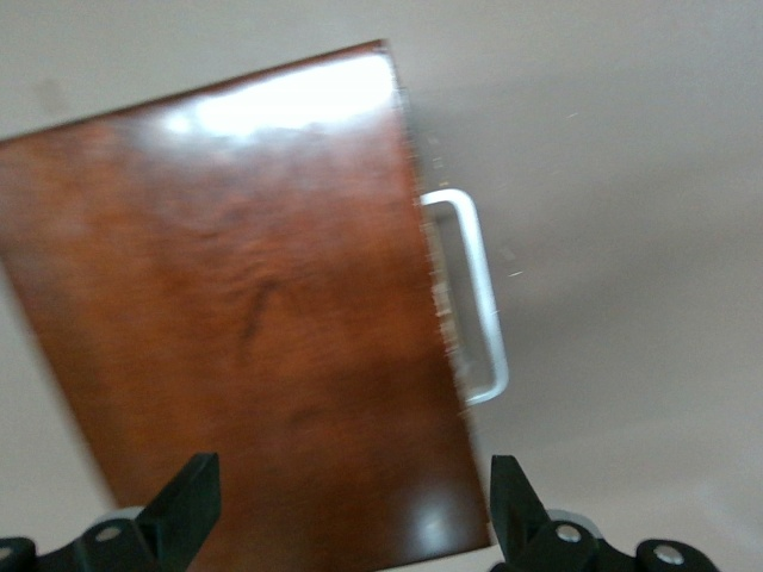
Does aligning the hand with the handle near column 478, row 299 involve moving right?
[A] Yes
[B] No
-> [A] Yes
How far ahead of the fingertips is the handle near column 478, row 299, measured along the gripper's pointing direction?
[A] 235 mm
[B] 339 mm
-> [B] 339 mm
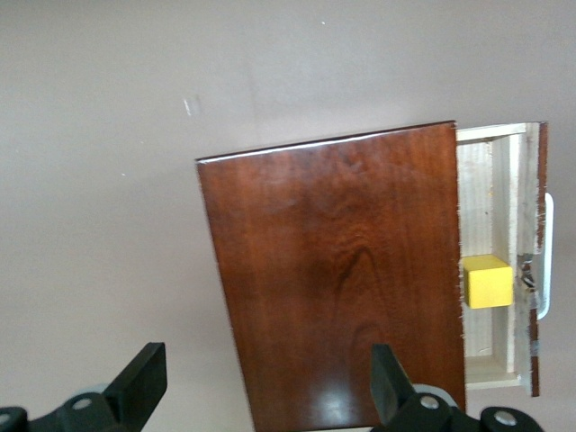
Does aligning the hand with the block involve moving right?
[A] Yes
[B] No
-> [A] Yes
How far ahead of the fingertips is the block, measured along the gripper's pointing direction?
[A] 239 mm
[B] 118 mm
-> [A] 239 mm
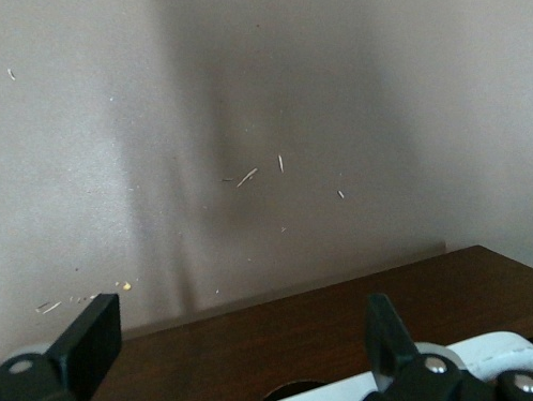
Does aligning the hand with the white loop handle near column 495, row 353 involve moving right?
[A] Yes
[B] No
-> [A] Yes
